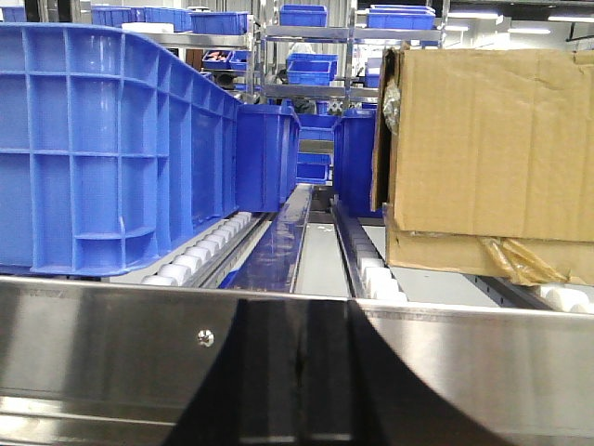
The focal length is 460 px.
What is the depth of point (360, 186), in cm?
76.0
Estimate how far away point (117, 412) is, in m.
0.249
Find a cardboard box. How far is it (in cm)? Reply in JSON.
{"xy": [484, 177], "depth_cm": 40.1}
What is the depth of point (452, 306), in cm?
24.9
